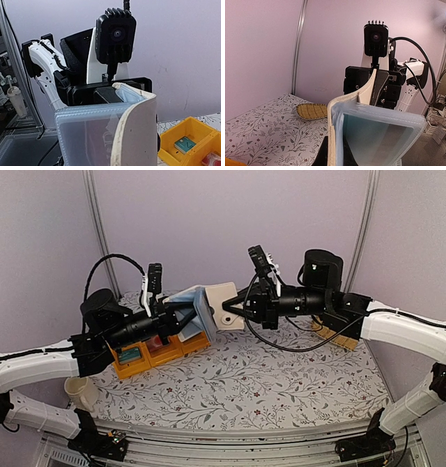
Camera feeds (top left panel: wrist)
the point at (66, 50) depth value ... 10.2 in
viewer distance to the point at (92, 73) ... 8.1 in
farther of the point at (43, 57) and the point at (79, 18) ... the point at (79, 18)
